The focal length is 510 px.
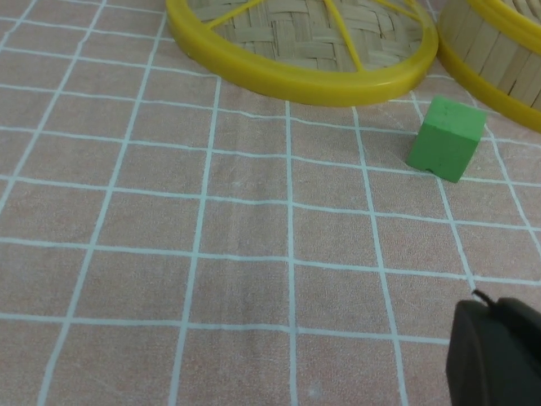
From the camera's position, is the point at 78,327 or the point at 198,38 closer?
the point at 78,327

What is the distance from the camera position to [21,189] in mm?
287

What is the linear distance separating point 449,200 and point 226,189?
0.476 feet

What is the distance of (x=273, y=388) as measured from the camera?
0.734ft

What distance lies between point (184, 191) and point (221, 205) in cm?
2.4

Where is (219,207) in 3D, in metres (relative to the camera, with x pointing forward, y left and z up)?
(0.297, 0.030, -0.002)

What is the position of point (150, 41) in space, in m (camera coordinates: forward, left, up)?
(0.416, 0.096, 0.130)

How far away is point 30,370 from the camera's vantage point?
0.710 ft

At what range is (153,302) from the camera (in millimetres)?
247

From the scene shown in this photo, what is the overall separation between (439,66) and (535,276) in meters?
0.23

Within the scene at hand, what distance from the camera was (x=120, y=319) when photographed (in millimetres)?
239

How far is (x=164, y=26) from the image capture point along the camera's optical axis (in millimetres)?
437

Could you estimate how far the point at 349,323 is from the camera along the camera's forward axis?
0.25m

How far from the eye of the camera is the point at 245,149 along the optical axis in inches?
13.31

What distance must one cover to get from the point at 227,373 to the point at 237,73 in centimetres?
23.5

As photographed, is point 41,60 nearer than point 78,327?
No

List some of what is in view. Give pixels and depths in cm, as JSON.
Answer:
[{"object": "lid", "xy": [292, 79], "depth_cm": 37.5}, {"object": "basket wall", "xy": [534, 90], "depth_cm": 38.2}]
